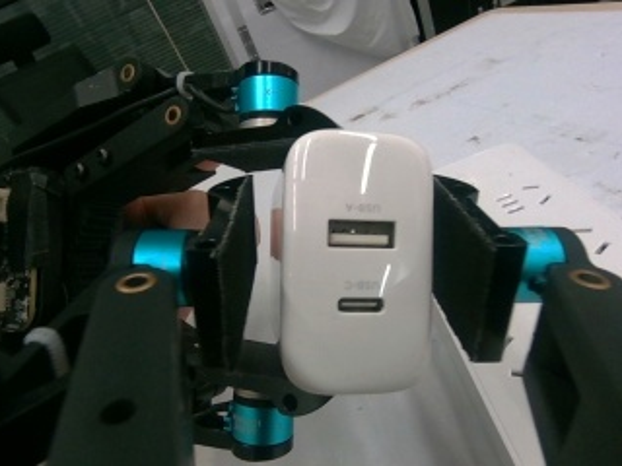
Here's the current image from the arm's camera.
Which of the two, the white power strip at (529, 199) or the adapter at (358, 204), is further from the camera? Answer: white power strip
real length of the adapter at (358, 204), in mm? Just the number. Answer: 48
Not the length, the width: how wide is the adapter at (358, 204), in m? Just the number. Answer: 0.028
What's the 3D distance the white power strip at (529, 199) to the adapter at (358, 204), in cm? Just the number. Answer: 16.8
